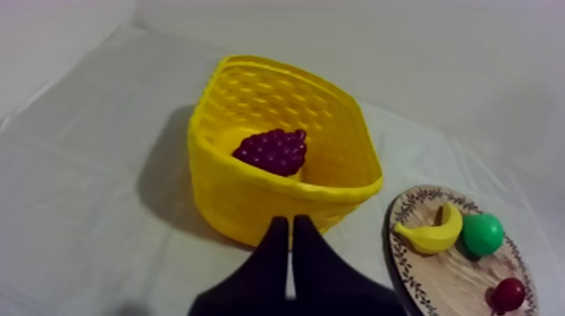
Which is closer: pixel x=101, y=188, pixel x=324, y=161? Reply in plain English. That's pixel x=101, y=188.
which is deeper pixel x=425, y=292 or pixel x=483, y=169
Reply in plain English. Pixel x=483, y=169 is deeper.
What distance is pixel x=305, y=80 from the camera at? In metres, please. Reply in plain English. It's 0.441 meters away.
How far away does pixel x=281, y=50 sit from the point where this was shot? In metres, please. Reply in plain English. About 0.660 meters from the camera.
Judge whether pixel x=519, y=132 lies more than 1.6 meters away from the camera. No
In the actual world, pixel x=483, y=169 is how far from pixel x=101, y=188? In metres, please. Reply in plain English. 0.791 meters
